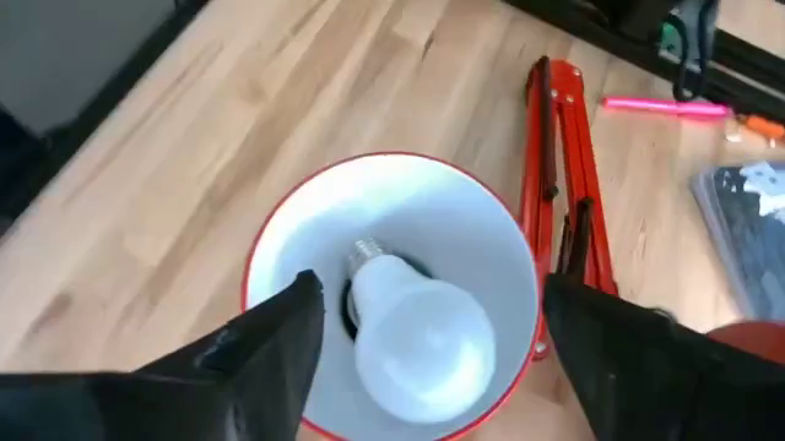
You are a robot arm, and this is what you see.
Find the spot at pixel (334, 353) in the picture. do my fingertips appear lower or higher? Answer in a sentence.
The fingertips are higher in the picture.
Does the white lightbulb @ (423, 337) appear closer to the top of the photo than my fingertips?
No.
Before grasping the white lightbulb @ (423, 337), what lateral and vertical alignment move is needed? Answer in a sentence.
You'd go 0.2 cm left and 3.3 cm down.
